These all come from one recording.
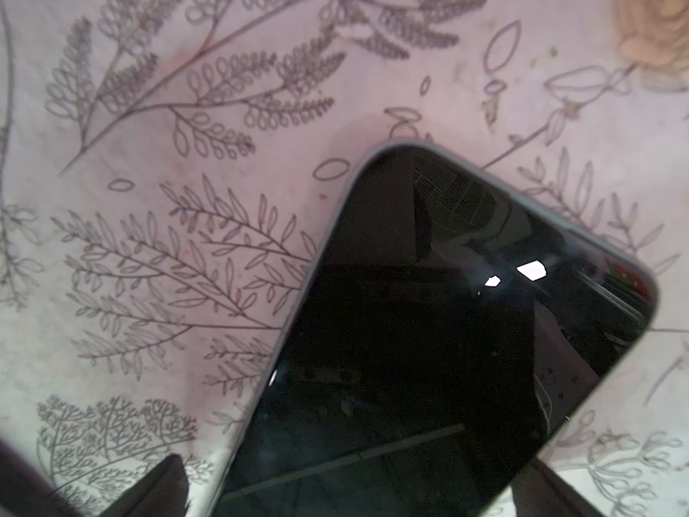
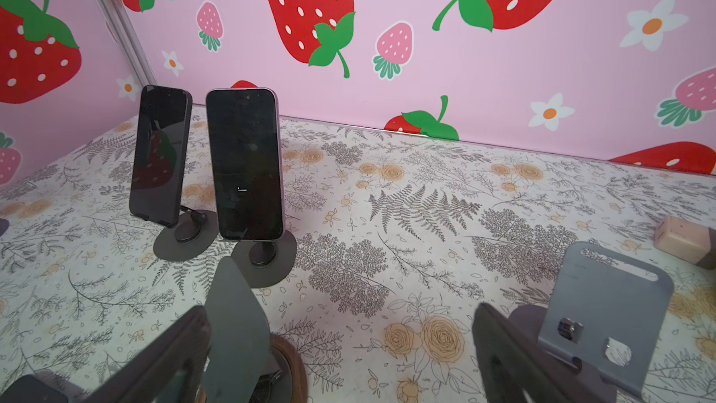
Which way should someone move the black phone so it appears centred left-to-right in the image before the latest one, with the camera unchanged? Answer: left
